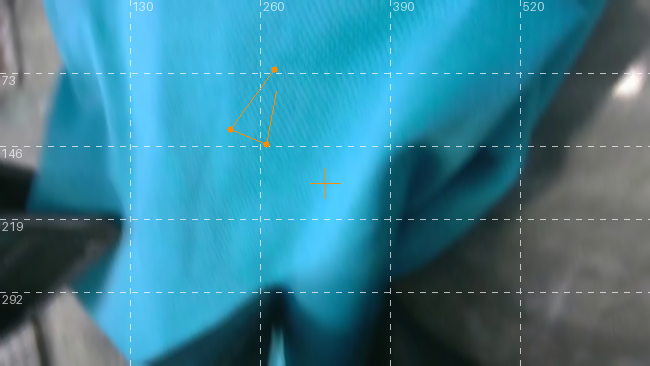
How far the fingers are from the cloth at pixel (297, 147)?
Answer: Approx. 2.0 inches.
